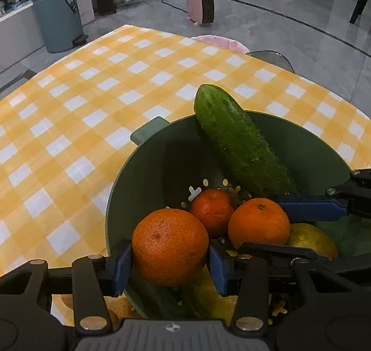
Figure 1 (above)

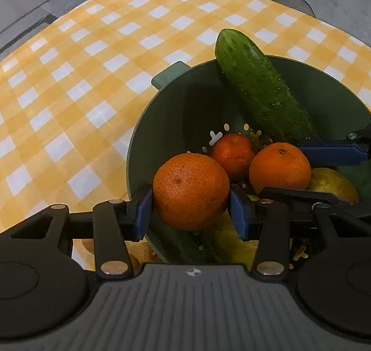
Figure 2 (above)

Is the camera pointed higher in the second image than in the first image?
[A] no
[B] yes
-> A
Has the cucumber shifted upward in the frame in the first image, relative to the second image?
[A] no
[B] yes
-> A
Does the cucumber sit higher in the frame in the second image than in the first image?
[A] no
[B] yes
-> B
